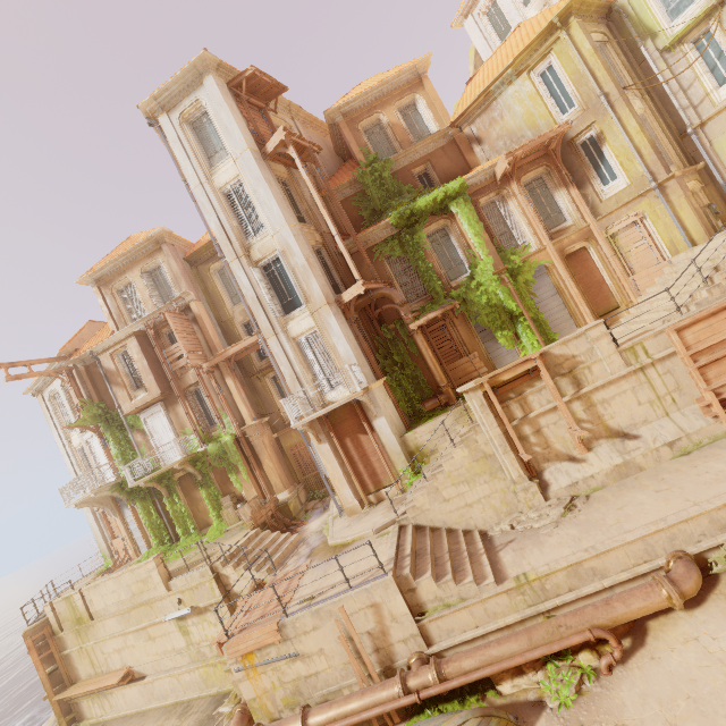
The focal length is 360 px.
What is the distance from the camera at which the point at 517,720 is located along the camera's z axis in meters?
7.73

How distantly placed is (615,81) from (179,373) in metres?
25.5

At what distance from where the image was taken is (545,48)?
16.2 metres

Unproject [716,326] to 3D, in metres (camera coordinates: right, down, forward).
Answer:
(10.64, -1.11, 10.93)

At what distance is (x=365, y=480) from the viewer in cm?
1548

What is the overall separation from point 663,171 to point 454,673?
63.3 ft

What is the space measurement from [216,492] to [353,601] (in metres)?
13.5

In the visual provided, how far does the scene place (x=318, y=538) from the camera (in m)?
15.2

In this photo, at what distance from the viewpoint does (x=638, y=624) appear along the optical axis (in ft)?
27.1

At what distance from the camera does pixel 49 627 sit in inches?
690

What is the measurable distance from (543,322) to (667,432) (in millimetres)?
6961

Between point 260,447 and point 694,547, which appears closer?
point 694,547

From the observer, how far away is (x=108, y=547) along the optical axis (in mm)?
23453

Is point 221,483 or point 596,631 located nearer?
point 596,631

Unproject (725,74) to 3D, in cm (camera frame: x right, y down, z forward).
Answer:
(1515, -1207, 1517)

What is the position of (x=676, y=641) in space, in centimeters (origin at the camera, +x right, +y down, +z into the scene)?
(652, 579, 755)

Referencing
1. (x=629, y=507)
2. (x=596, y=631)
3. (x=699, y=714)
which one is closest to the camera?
(x=699, y=714)

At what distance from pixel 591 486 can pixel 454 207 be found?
12781 millimetres

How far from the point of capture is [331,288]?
16.2 metres

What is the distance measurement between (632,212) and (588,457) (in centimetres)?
1150

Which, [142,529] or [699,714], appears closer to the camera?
[699,714]

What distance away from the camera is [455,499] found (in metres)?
12.2

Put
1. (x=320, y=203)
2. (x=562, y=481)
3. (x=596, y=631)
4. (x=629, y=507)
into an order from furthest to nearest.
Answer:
(x=320, y=203) > (x=562, y=481) > (x=629, y=507) > (x=596, y=631)
